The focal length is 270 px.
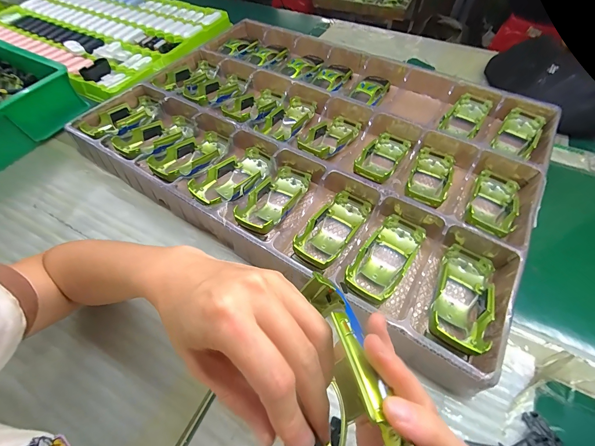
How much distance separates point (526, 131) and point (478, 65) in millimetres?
220

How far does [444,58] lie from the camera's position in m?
0.614

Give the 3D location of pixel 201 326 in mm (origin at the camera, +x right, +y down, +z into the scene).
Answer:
(-45, 49, 128)

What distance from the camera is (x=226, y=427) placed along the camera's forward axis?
0.836 feet

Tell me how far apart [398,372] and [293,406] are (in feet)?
0.161

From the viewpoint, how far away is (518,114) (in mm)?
455

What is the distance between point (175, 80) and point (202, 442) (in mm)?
587

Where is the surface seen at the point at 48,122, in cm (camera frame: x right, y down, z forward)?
(-41.7, -16.9, 45.9)

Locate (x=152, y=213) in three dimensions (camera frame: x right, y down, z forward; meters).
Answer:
(-0.207, -0.014, 0.390)

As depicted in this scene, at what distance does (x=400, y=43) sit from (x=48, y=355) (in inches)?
34.07

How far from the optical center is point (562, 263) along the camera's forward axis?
489 millimetres

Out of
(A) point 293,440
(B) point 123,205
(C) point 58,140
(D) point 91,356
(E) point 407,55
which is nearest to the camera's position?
(A) point 293,440

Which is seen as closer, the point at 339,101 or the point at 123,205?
the point at 123,205

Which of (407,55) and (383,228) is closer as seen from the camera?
(383,228)

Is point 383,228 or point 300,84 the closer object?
point 383,228

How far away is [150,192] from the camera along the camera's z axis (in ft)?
1.321

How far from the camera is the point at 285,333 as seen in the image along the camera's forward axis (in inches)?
5.20

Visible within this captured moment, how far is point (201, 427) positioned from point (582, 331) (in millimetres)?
570

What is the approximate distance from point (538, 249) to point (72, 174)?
2.775 feet

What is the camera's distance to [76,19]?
0.722 metres

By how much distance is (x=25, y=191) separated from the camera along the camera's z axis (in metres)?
0.418

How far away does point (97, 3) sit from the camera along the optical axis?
755 millimetres

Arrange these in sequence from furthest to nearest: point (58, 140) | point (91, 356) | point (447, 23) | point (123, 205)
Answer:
point (447, 23) > point (58, 140) > point (123, 205) > point (91, 356)
